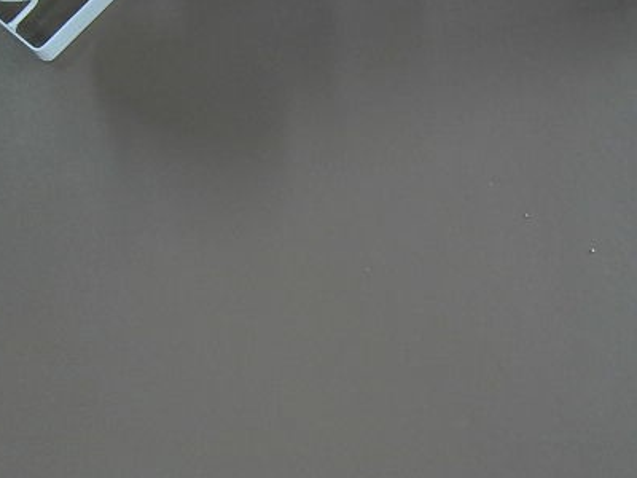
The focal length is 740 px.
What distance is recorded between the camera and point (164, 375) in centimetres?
41.2

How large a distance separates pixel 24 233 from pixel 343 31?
21.9cm

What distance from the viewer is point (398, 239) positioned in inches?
16.46

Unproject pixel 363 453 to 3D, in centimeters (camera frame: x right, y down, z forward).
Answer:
(2.4, 11.5, 39.3)

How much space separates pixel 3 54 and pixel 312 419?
0.285 metres

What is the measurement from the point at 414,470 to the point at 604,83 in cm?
25.0

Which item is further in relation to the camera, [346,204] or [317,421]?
[346,204]

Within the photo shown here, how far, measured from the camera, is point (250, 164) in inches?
17.15

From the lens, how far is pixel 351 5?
0.454 m

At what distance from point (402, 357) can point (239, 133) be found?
16.1 centimetres

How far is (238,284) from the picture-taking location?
1.378 ft

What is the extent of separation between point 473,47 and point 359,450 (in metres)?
0.244

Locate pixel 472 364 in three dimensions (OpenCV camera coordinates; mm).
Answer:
(84, 69, 399)

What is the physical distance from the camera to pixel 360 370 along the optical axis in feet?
1.323

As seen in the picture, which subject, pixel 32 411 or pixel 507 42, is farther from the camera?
pixel 507 42

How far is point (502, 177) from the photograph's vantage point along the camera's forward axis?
0.421 m

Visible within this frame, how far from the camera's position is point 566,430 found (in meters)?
0.387

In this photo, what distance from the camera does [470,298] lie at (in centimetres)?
40.7

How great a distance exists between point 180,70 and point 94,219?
0.331ft

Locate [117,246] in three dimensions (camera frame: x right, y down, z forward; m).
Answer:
(-0.113, 0.004, 0.431)
